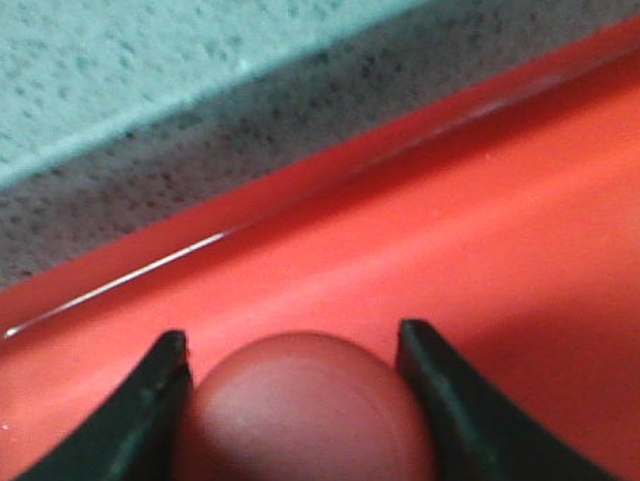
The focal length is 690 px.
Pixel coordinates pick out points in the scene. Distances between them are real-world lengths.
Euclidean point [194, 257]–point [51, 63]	0.090 m
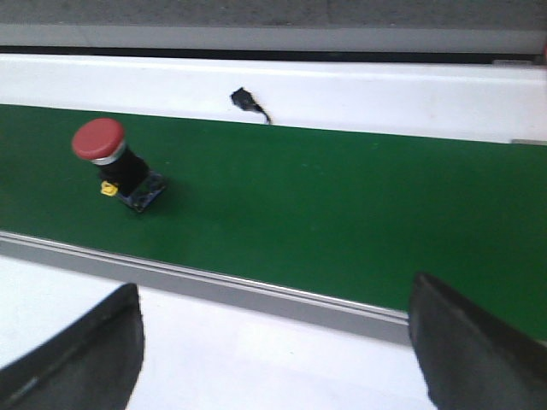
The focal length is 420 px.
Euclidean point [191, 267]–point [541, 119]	0.362 m
